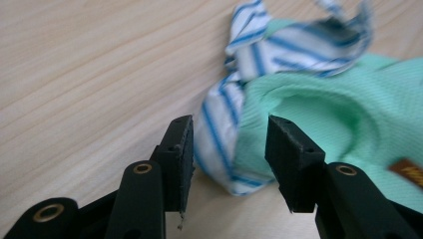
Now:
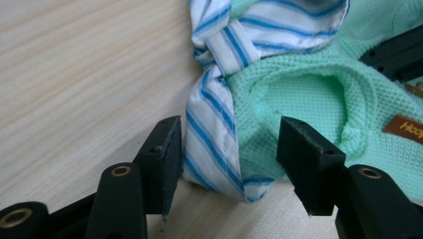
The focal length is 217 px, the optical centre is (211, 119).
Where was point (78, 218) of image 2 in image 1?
on the gripper
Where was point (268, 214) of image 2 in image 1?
out of view
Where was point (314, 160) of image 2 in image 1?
on the gripper
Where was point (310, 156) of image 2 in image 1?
on the gripper
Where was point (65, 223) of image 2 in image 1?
on the gripper
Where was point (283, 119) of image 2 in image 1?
on the gripper
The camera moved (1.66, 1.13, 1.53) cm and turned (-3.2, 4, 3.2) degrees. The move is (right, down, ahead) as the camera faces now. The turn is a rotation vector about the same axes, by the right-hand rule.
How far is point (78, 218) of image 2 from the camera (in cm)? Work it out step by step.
Same point in image 1: it moves with the camera, so can't triangulate
Estimated depth ≈ 5.8 cm
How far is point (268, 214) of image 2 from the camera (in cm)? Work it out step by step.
Same point in image 1: out of view, so can't triangulate
Estimated depth ≈ 11.0 cm
